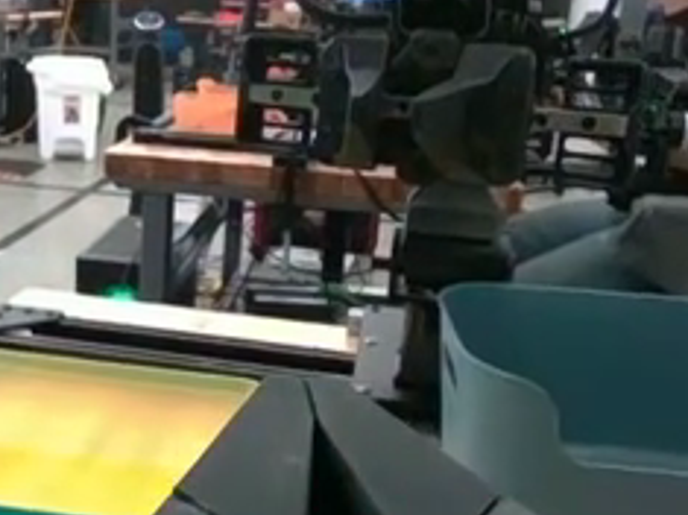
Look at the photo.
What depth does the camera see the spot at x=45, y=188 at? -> Along the camera's viewing axis, the spot at x=45, y=188 is 4.896 meters out.
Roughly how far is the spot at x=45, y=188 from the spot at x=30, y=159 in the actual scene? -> The vector from the spot at x=45, y=188 to the spot at x=30, y=159 has a length of 0.543 meters.
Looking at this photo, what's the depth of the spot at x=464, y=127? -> The spot at x=464, y=127 lies at roughly 0.403 meters from the camera.
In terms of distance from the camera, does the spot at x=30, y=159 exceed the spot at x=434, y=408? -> yes
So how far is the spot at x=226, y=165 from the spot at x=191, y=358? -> The spot at x=191, y=358 lies at a distance from the spot at x=226, y=165 of about 1.005 meters.
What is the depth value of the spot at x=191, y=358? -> Seen from the camera, the spot at x=191, y=358 lies at a depth of 0.791 meters.
